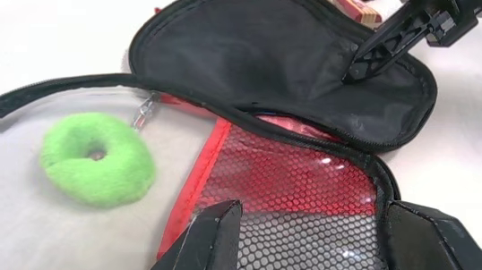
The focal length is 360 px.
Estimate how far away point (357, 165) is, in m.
0.220
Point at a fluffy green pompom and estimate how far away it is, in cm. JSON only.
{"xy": [94, 158], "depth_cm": 19.6}
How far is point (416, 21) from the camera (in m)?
0.248
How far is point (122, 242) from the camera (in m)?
0.175
